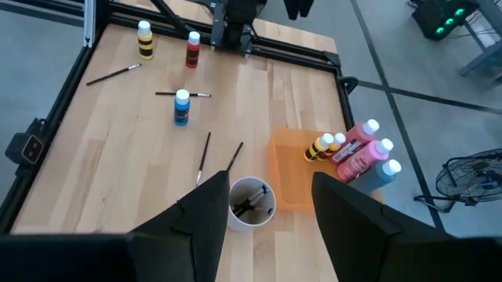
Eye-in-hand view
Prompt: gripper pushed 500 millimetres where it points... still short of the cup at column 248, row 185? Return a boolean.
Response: False

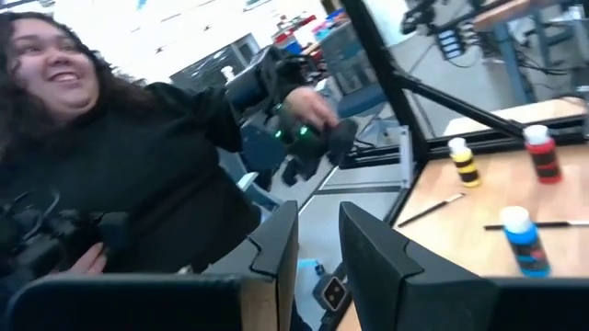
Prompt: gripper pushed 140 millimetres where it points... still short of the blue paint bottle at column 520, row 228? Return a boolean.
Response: True

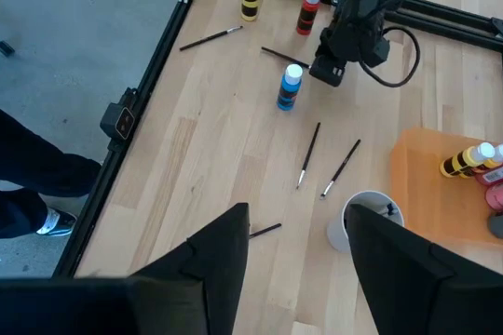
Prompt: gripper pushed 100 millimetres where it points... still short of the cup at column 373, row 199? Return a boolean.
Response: True

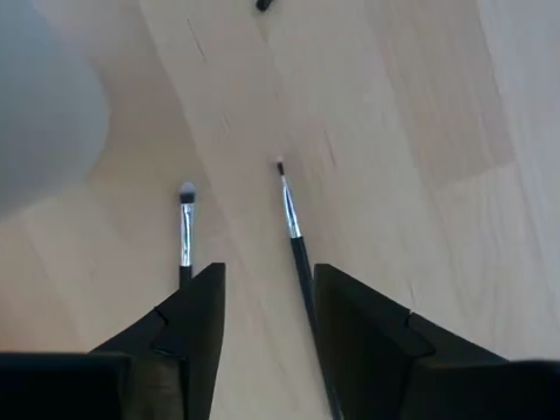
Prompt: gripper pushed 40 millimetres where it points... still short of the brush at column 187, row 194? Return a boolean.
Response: True

